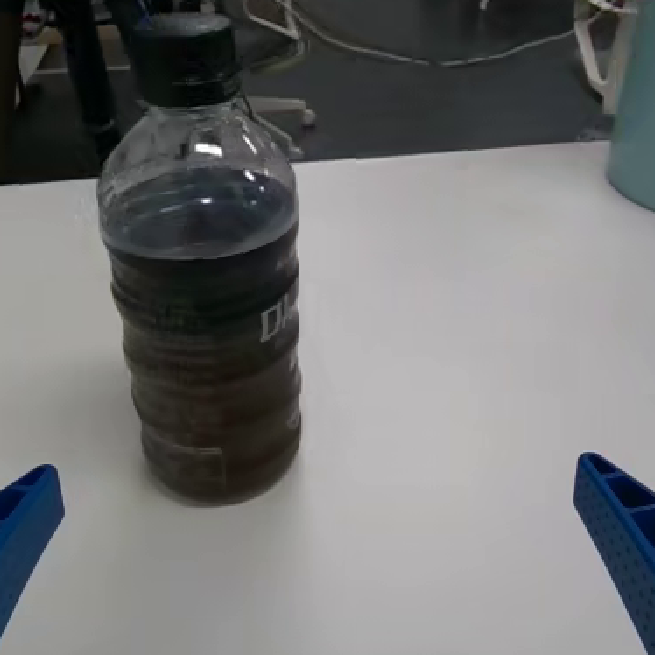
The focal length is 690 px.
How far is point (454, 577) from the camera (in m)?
0.248
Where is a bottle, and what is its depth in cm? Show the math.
Pixel: (200, 230)
Opposite edges: (110, 260), (296, 256)
Apparent span = √((296 − 110)² + (260 − 256)²) = 186 px
True span ≈ 6.2 cm
Depth = focal length × true span ÷ apparent span = 690 × 6.2 ÷ 186 = 23.0 cm
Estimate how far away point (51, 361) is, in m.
0.357
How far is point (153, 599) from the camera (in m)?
0.243
